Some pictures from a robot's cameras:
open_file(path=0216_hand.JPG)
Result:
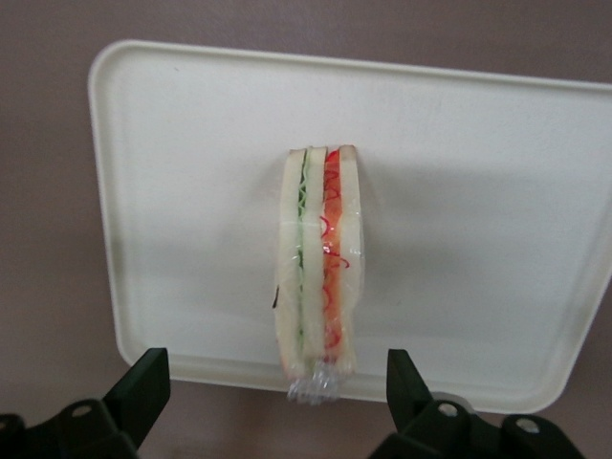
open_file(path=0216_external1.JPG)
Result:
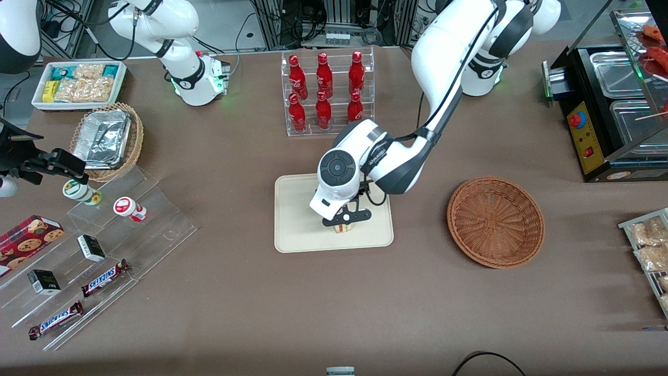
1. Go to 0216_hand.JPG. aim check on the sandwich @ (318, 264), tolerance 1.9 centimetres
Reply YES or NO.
NO.
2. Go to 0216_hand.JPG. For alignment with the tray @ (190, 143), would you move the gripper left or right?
left
